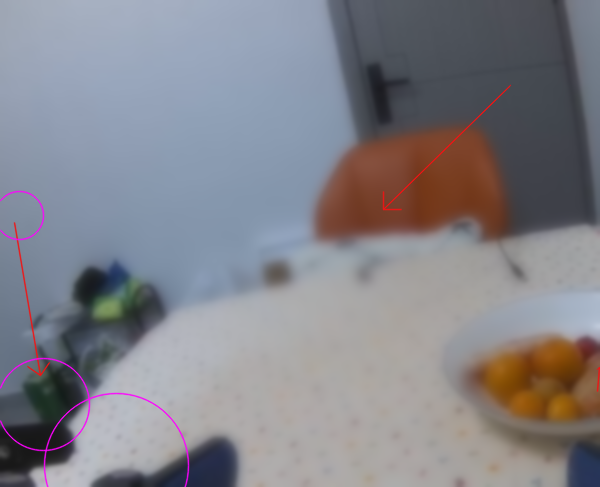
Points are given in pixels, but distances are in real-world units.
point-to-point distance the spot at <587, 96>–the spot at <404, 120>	71 cm.
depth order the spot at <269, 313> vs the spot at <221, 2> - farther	The spot at <221, 2>.
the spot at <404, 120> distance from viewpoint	189 cm.
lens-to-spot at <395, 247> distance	112 cm.
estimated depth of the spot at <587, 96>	167 cm.
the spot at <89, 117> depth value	207 cm.
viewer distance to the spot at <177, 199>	211 cm.
